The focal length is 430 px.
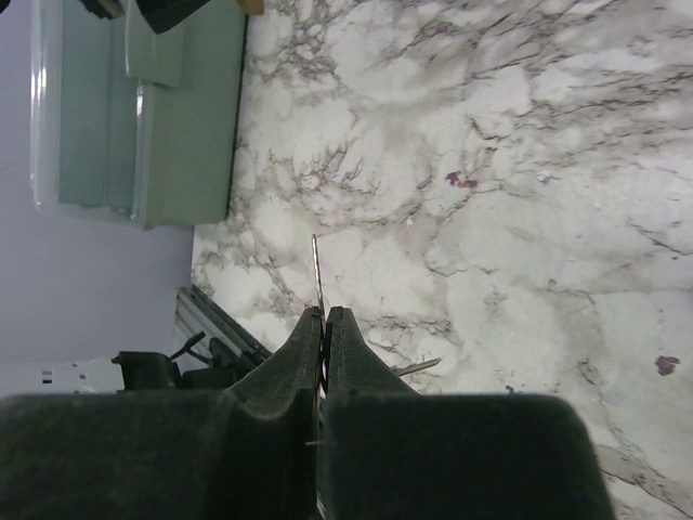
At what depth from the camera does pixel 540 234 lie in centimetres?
22.6

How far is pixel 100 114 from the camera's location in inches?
18.09

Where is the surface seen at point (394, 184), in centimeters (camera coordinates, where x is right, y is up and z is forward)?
(3.3, 5.8, 31.7)

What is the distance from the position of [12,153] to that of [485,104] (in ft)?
2.116

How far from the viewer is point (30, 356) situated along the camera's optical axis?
25.77 inches

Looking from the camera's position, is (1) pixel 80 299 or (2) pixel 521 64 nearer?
(2) pixel 521 64

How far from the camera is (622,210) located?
0.195m

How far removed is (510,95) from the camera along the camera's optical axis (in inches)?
9.49

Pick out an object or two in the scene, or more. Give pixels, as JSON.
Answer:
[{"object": "key", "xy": [316, 271]}]

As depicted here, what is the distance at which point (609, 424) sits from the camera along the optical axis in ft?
0.652

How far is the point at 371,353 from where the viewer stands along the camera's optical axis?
0.331 ft

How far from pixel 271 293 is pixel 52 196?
0.260 m

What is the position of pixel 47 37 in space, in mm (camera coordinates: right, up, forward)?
(-303, 226, 420)

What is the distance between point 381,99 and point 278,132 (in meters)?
0.170

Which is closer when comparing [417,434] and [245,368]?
[417,434]

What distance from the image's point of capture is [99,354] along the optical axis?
71.2 cm

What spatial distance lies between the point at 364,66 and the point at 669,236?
0.256 metres

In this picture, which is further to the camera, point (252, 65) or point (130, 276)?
point (130, 276)
